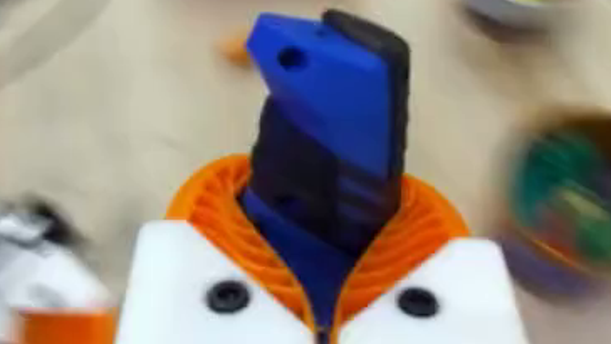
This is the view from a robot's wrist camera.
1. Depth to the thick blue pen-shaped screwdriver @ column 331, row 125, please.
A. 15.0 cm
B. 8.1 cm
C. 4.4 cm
A
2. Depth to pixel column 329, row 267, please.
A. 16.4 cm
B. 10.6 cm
A
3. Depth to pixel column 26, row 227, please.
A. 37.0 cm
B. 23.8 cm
A
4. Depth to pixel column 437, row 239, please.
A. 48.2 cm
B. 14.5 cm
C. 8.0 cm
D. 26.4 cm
B
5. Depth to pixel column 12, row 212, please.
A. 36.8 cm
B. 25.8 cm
A
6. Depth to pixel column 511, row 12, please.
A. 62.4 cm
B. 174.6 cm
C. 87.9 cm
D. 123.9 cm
A
